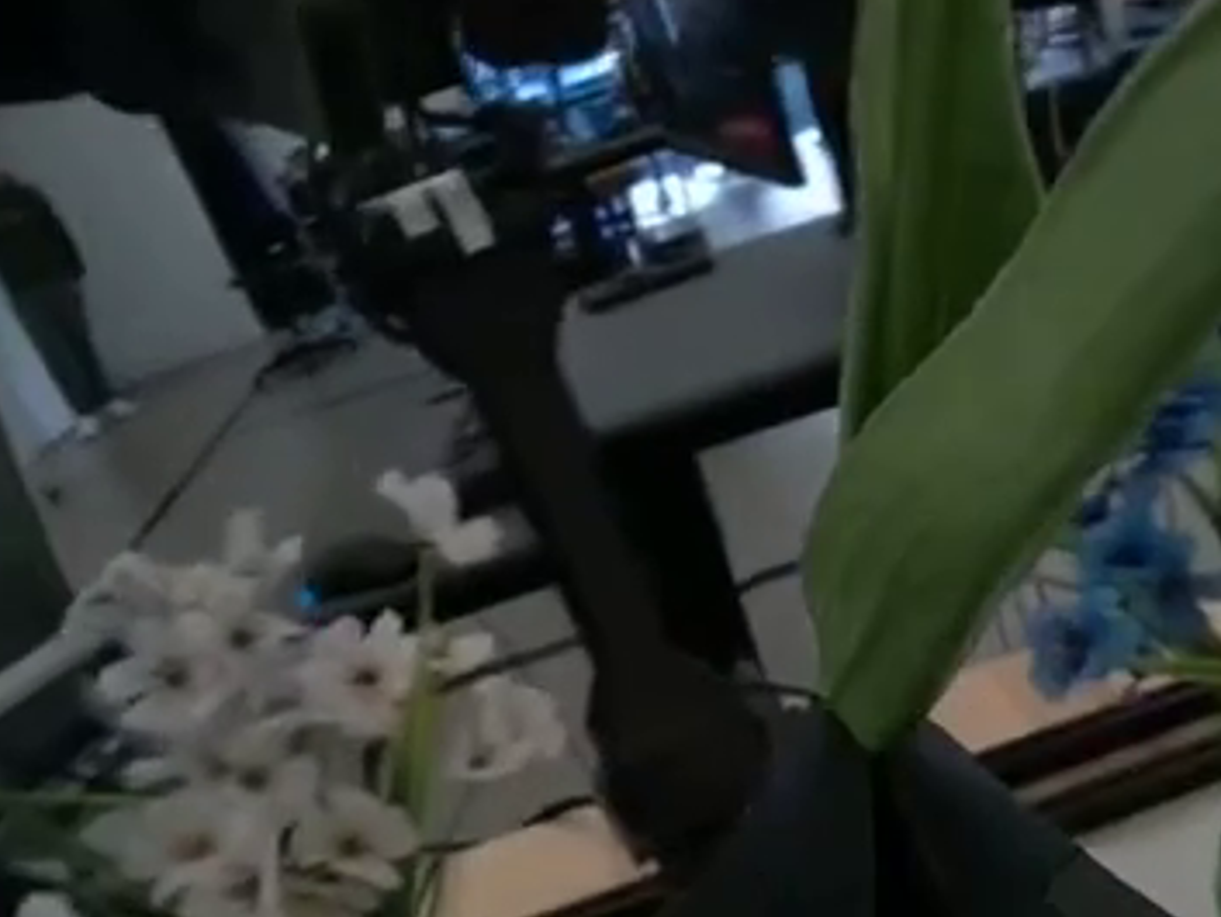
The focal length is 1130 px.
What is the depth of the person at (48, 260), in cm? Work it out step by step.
Physical span ≈ 34.6 cm
Edges: (5, 293), (74, 242)
Apparent span = sqrt((74 - 5)^2 + (293 - 242)^2) = 86 px
Depth = focal length * physical span / apparent span = 1130 * 34.6 / 86 = 454.6 cm
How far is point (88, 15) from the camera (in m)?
0.147
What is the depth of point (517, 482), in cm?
50.1
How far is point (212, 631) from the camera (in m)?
0.339
